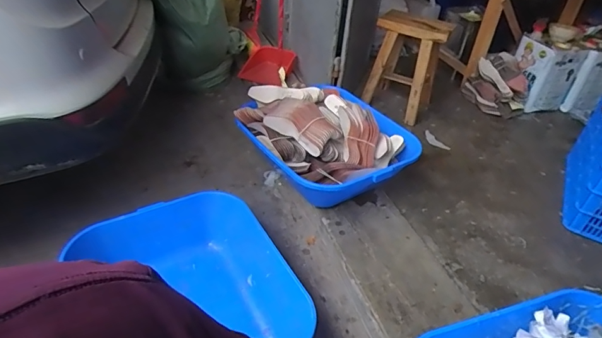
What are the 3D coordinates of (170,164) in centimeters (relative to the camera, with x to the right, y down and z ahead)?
(-54.4, -2.0, 167.9)

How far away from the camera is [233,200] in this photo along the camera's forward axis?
1254 millimetres

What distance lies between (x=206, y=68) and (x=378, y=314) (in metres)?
1.51

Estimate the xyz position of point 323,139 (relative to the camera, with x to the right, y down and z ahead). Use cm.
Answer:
(7.6, -9.9, 136.3)

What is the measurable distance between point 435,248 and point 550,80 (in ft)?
4.31

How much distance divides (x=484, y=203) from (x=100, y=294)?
1.58 m

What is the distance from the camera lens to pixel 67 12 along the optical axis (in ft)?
3.09

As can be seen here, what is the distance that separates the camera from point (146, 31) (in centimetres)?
155.2

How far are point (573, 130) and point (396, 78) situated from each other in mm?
949

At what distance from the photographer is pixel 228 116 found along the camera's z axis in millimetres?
1889

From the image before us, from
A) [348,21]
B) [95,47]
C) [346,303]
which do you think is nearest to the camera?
[95,47]

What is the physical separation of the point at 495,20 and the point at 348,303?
68.72 inches

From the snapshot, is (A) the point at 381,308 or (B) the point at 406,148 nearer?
(A) the point at 381,308

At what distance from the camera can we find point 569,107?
221.9 centimetres

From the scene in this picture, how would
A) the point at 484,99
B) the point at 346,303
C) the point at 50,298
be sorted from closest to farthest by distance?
1. the point at 50,298
2. the point at 346,303
3. the point at 484,99

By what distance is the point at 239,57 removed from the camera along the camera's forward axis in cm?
222.3

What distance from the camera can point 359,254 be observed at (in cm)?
125.5

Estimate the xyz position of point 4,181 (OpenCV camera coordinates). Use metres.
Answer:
(-0.733, 0.030, 1.000)

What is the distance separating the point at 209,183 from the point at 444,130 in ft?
3.79

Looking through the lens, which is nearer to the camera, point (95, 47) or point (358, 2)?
point (95, 47)

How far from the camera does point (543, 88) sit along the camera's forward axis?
2.12 metres

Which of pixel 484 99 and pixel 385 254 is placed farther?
pixel 484 99

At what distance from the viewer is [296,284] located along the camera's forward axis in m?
1.08
